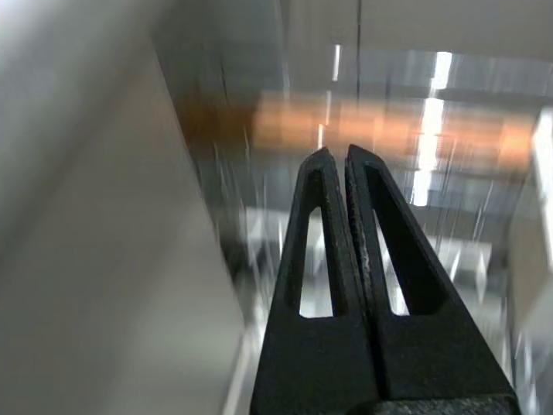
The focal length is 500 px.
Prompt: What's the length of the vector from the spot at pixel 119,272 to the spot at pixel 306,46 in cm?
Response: Approx. 44.5 cm.

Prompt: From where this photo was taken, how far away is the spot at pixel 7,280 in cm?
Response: Approx. 17.3 cm.

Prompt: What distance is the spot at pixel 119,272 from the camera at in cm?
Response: Approx. 25.0 cm.

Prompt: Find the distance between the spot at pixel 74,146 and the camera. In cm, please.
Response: Approx. 20.0 cm.

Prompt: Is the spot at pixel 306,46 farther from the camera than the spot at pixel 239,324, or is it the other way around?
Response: The spot at pixel 306,46.

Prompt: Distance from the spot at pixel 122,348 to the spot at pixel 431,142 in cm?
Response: Approx. 33.3 cm.

